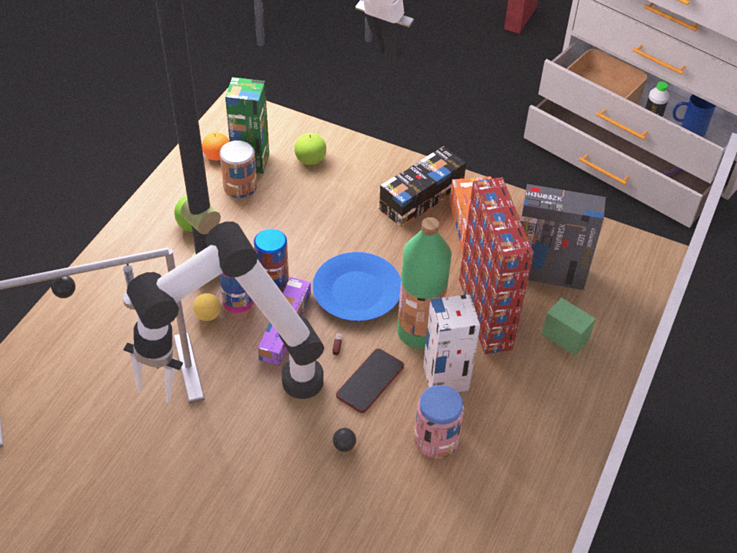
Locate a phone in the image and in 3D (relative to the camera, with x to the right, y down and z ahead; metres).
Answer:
(370,380), at (0.003, 0.198, 2.028)

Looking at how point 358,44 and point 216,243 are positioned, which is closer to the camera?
point 216,243

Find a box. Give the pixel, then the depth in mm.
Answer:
[420,186], 2277 mm

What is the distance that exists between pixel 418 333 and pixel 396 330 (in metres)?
0.077

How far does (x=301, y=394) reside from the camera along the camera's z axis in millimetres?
1992

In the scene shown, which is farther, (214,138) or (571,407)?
(214,138)

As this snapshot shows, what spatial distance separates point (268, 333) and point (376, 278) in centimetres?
27.4

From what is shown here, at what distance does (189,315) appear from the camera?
213.0 centimetres

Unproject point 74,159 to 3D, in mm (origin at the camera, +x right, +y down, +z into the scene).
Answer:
(-920, -366, 3337)

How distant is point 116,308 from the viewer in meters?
2.135

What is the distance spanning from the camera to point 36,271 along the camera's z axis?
303.7cm

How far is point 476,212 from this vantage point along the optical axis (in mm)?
1999

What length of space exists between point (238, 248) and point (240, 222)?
2.242 feet

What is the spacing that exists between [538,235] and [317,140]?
0.571m

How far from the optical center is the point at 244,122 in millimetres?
2285

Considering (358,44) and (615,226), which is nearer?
(615,226)

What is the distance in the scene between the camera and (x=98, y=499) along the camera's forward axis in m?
1.860

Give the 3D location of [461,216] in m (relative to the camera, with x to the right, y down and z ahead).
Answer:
(0.195, -0.126, 2.235)

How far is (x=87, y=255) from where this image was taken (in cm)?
222.4
